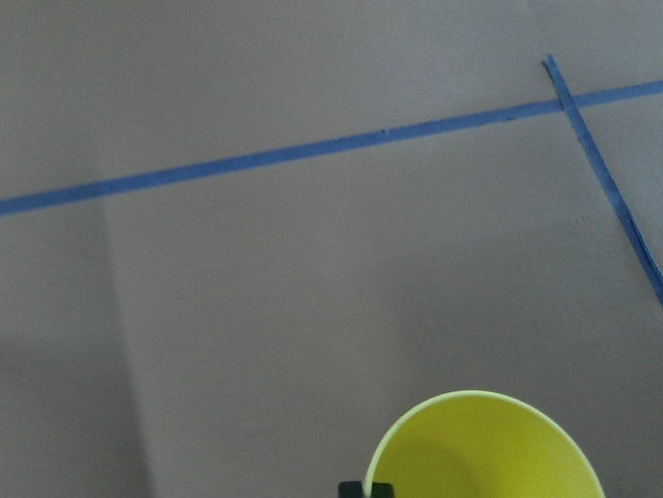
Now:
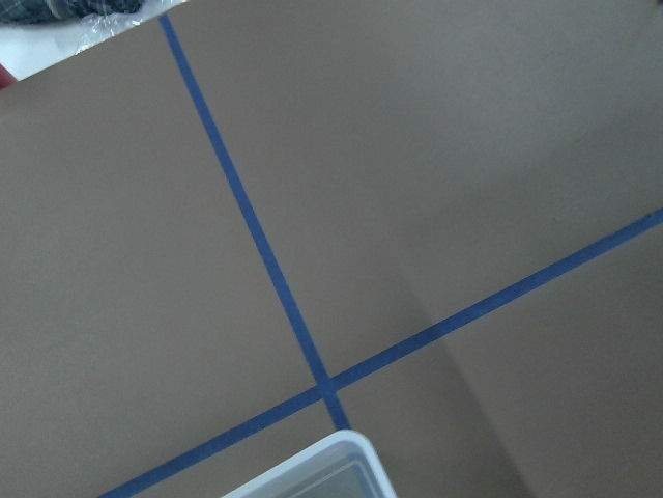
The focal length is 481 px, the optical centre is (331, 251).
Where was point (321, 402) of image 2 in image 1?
out of view
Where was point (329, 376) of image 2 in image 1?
out of view
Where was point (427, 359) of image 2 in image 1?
[74, 216]
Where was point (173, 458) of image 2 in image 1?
out of view
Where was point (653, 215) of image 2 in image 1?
[388, 132]
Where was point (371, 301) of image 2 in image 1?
[38, 139]
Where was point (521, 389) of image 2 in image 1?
[167, 272]
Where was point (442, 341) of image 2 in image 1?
[101, 201]
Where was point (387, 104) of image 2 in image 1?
out of view
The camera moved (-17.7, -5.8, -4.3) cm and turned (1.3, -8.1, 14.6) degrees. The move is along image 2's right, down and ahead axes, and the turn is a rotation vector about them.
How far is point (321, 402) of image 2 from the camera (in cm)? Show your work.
In image 1: out of view, so can't triangulate
Estimated depth ≈ 34.0 cm
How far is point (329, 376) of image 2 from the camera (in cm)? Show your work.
In image 1: out of view, so can't triangulate
Estimated depth ≈ 34.6 cm
